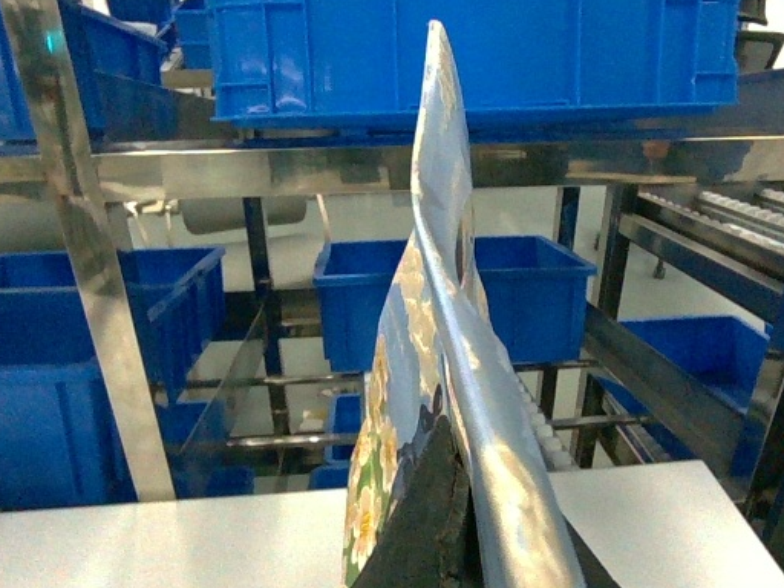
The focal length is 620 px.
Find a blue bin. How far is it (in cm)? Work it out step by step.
Pixel: (591, 16)
Endpoints: (213, 21), (735, 21)
Size in pixels = 735 - 213 = 522 px
True size ≈ 39.6 cm
Depth = focal length * true size / size in pixels = 620 * 39.6 / 522 = 47.0 cm
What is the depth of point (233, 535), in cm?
56.9
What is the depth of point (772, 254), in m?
0.827
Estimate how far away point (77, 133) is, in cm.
44.9
